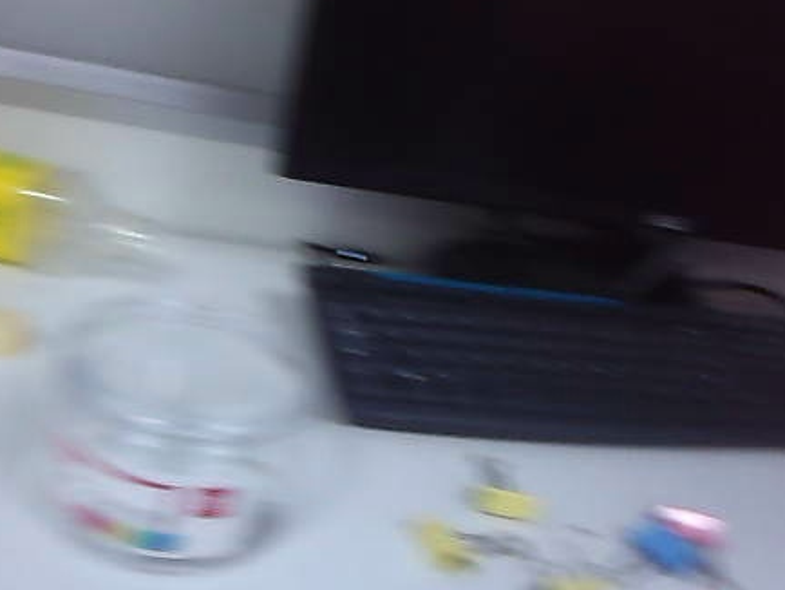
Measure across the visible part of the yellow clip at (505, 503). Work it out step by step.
Physical size ~ 2.9 cm
Edges: (476, 498), (538, 510)
Size in the image = sqrt((538 - 476)**2 + (510 - 498)**2) = 63 px
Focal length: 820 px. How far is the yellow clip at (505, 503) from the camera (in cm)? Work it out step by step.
Distance = focal length * physical size / size in the image = 820 * 2.9 / 63 = 37.7 cm
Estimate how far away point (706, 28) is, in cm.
50.0
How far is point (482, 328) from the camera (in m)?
0.491
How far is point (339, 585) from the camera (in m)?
0.315
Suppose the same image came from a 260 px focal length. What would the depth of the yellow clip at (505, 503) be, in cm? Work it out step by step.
Distance = focal length * physical size / size in the image = 260 * 2.9 / 63 = 12.0 cm
